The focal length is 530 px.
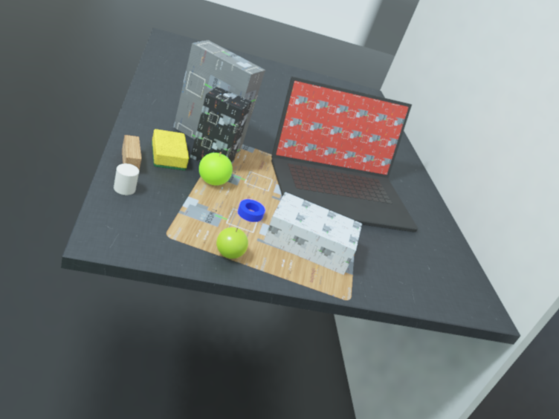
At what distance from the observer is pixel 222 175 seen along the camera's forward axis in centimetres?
116.8

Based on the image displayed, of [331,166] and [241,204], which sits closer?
[241,204]

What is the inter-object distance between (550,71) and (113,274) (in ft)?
3.31

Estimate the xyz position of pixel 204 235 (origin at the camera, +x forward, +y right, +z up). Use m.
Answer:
(1.049, -0.146, -0.052)

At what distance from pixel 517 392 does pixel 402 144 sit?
1112mm

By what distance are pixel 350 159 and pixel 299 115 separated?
0.628ft

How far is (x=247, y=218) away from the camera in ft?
3.70

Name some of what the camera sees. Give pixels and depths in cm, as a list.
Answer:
- laptop [342,152]: 141.2 cm
- sponge [169,150]: 119.9 cm
- box [314,233]: 105.1 cm

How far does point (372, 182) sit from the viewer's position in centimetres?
142.4

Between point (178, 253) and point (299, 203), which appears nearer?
point (178, 253)

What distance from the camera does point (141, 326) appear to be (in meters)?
1.78

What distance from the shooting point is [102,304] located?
5.932 feet

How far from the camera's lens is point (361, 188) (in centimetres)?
137.8

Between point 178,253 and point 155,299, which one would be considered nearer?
point 178,253

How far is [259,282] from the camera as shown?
0.99m

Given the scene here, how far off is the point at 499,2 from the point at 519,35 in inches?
6.60

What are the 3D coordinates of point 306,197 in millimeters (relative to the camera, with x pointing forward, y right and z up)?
(1258, 64, 27)

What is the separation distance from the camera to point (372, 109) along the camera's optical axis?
1.39 meters
